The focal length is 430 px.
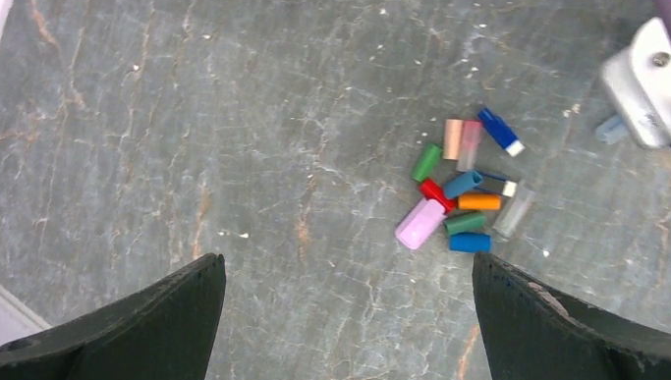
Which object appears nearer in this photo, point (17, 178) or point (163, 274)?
point (163, 274)

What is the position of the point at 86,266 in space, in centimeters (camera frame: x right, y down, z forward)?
(-26.0, 8.1, 45.0)

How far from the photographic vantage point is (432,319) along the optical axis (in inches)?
13.85

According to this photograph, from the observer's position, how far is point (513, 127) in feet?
1.040

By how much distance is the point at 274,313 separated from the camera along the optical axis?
394mm

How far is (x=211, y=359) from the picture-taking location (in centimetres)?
42.0

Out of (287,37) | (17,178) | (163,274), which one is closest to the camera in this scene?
(287,37)

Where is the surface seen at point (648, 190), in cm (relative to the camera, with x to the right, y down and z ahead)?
(22.6, 0.0, 29.5)

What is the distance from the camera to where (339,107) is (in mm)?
353

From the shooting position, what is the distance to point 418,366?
360 millimetres

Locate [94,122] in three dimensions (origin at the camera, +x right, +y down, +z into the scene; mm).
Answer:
(-234, -66, 424)

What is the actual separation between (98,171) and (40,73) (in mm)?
113

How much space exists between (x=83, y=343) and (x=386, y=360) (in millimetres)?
331

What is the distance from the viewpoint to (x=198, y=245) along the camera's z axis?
1.337ft

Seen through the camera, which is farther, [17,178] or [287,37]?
[17,178]

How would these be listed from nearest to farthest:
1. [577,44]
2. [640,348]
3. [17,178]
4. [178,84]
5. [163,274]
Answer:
1. [640,348]
2. [577,44]
3. [178,84]
4. [163,274]
5. [17,178]

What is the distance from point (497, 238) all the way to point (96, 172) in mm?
383

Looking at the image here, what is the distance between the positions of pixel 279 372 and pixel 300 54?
291mm

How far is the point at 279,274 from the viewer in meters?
0.387

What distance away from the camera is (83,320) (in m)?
0.090

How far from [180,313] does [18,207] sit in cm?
46.7

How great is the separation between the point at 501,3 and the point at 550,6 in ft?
0.111

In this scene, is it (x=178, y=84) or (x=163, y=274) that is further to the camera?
(x=163, y=274)
